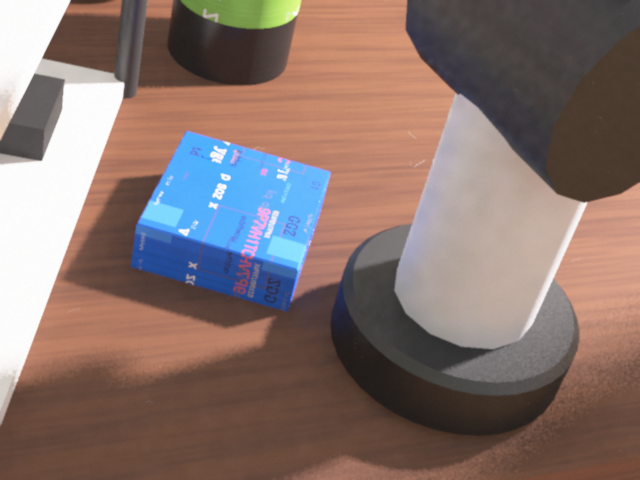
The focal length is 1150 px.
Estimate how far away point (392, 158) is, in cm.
67.1
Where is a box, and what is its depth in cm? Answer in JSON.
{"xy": [231, 221], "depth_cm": 55.4}
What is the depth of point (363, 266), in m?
0.538
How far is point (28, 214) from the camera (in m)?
0.555
